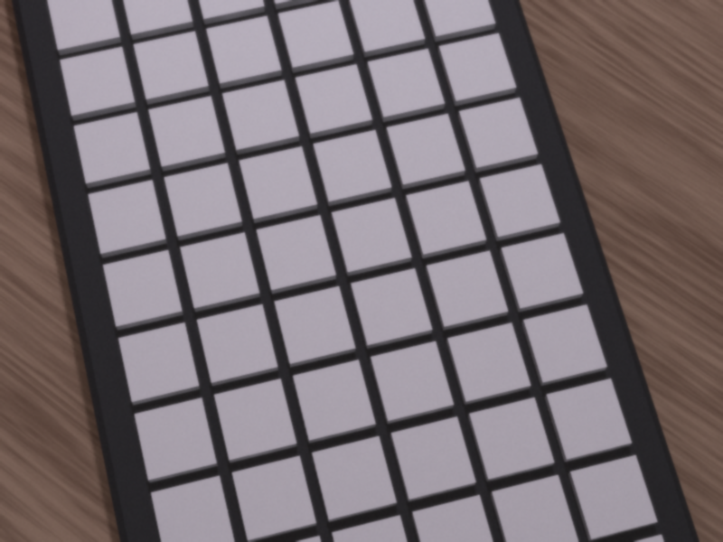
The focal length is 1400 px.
The range from the camera to the point at column 500, row 417 is 32.9 cm.
The point at column 62, row 480 has a depth from the camera of 33.9 cm.
The distance from the point at column 266, row 240 to the point at column 500, row 417 is 7.1 cm.
Between the point at column 62, row 480 and the point at column 224, row 70, the distance is 11.0 cm.
The vector from the point at column 198, row 264 to the point at column 629, row 113 has a length of 12.3 cm.
Along the camera's viewing axis, the point at column 198, row 264 is 34.0 cm out.
The point at column 224, row 70 is at a depth of 35.7 cm.
